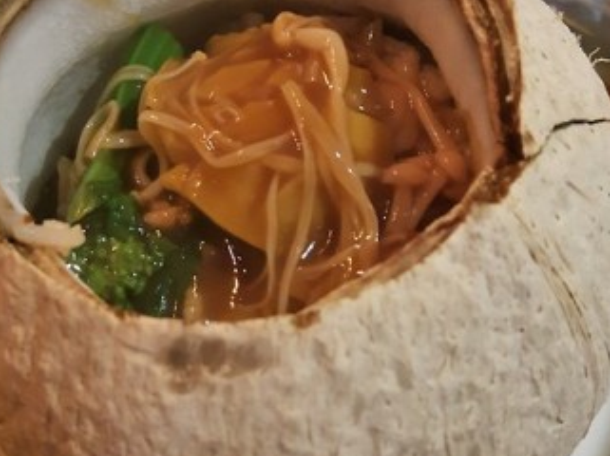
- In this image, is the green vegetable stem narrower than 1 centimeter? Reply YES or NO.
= NO
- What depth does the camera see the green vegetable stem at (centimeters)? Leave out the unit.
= 32.4
